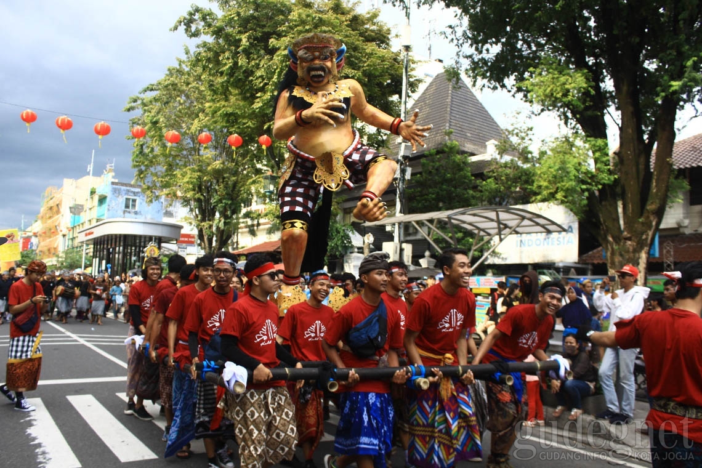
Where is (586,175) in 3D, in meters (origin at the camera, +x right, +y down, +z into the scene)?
(5.46, -1.36, 13.27)

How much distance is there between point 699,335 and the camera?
3.36 m

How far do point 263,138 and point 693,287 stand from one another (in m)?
14.2

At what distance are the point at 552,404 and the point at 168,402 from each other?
16.7ft

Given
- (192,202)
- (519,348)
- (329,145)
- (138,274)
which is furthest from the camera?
(192,202)

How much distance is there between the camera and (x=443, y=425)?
435 centimetres

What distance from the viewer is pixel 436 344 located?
4.75m

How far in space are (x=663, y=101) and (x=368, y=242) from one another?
25.6ft

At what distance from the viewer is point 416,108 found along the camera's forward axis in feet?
83.8

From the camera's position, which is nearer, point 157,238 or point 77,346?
point 77,346

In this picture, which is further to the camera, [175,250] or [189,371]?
[175,250]

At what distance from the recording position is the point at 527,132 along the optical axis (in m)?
17.6

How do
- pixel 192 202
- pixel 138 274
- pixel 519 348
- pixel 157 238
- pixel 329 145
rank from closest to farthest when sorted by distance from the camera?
pixel 329 145
pixel 519 348
pixel 138 274
pixel 192 202
pixel 157 238

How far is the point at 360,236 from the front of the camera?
953 inches

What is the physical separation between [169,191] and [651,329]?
24163 mm

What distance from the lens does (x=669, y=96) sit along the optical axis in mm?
12211

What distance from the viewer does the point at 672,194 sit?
1542 cm

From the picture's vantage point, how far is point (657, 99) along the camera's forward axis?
38.7 feet

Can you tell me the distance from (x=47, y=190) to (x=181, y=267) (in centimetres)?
7914

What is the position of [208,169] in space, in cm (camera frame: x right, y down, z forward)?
(-577, -261, 2320)

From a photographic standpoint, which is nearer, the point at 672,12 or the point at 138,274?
the point at 672,12

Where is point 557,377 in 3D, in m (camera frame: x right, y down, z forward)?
(1.73, 1.20, 4.79)

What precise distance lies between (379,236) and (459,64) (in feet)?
33.2
